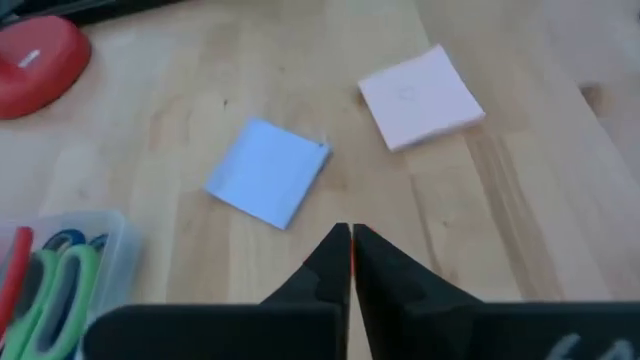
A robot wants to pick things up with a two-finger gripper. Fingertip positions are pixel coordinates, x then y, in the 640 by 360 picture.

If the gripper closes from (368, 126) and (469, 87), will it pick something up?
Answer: Yes

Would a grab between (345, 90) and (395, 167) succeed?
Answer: No

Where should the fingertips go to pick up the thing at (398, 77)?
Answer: [[364, 121], [468, 84]]

